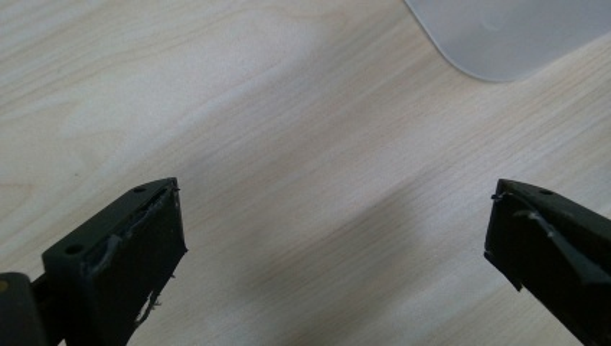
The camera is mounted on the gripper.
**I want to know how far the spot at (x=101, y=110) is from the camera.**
129 millimetres

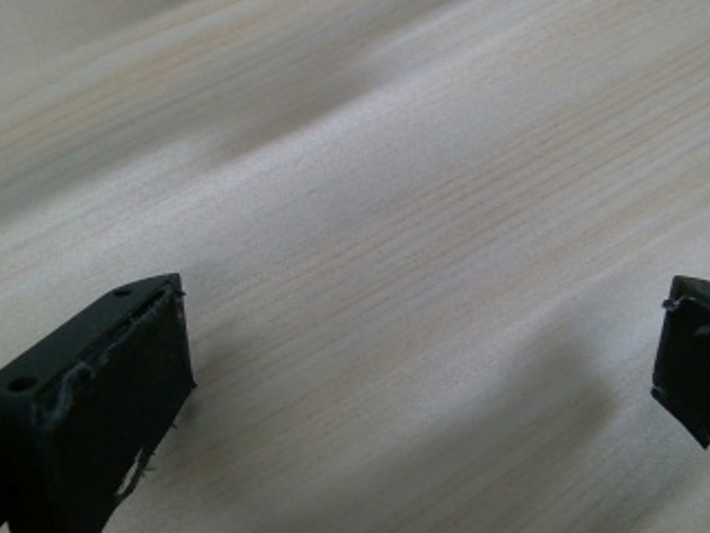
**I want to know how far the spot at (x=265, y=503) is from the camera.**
99 millimetres

